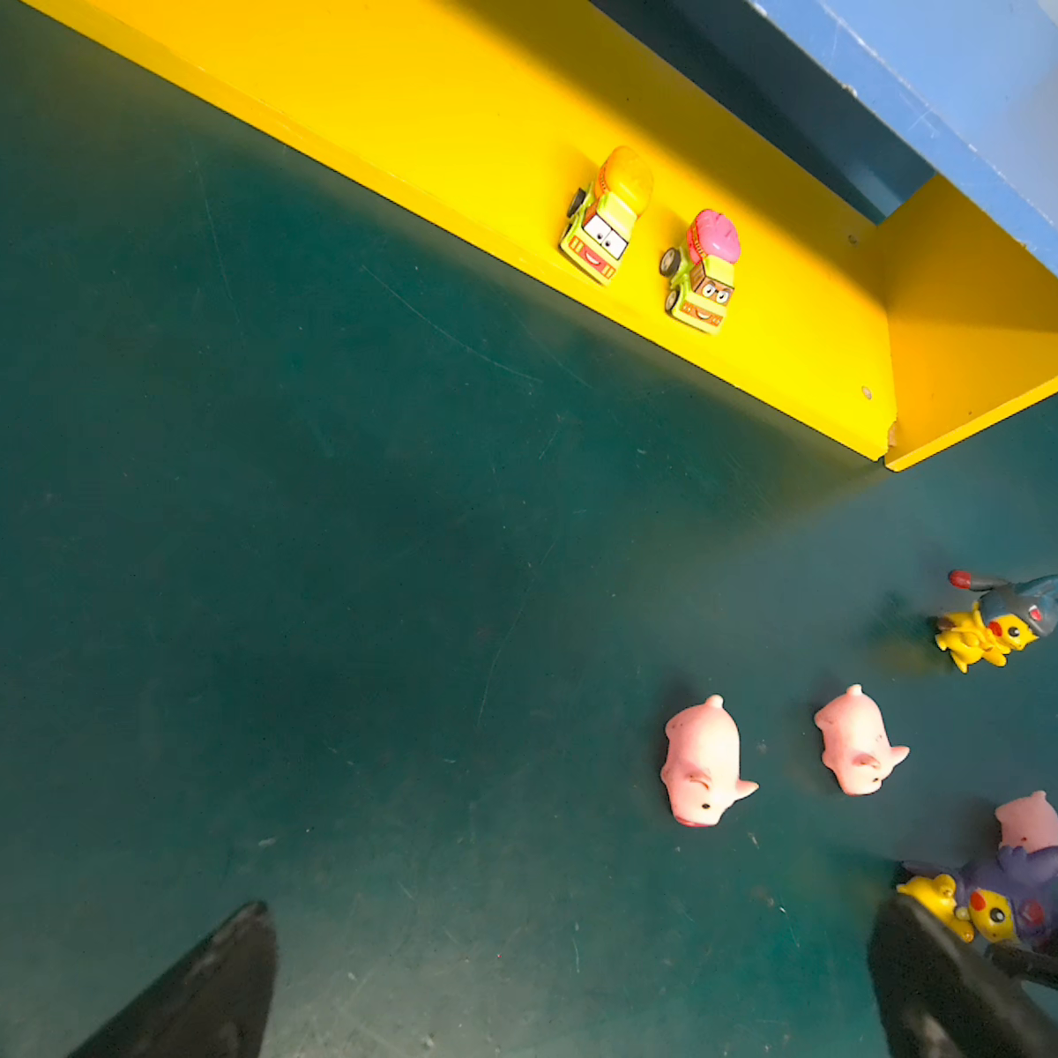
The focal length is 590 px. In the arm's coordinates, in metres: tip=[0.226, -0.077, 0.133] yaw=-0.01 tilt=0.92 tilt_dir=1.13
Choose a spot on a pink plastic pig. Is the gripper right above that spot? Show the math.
Pink plastic pig: at (701, 769)
Where the gripper would land: (397, 854)
Offset right in the image ~ 0.111 m
Offset up in the image ~ 0.026 m
Image right, in the arm's axes = (cos(yaw), sin(yaw)) = (cos(-0.01), sin(-0.01)) = (1.000, -0.010)
Image up, in the arm's axes = (-sin(yaw), cos(yaw)) = (0.010, 1.000)
Move = offset right * image right + offset up * image up = 0.111 * (1.000, -0.010) + 0.026 * (0.010, 1.000) = (0.111, 0.025) m
New position = tip + move = (0.226, -0.077) + (0.111, 0.025) = (0.337, -0.052) m
Distance to move = sqrt(0.111**2 + 0.025**2) = 0.114 m
Lined up (within 0.02 m)? 0.114 >= 0.02, so no
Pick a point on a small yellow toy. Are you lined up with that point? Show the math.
Small yellow toy: at (607, 211)
Where the gripper would land: (397, 854)
Offset right in the image ~ 0.058 m
Offset up in the image ~ 0.249 m
Image right, in the arm's axes = (cos(yaw), sin(yaw)) = (cos(-0.01), sin(-0.01)) = (1.000, -0.010)
Image up, in the arm's axes = (-sin(yaw), cos(yaw)) = (0.010, 1.000)
Move = offset right * image right + offset up * image up = 0.058 * (1.000, -0.010) + 0.249 * (0.010, 1.000) = (0.060, 0.248) m
New position = tip + move = (0.226, -0.077) + (0.060, 0.248) = (0.286, 0.171) m
Distance to move = sqrt(0.060**2 + 0.248**2) = 0.255 m
Lined up (within 0.02 m)? 0.255 >= 0.02, so no
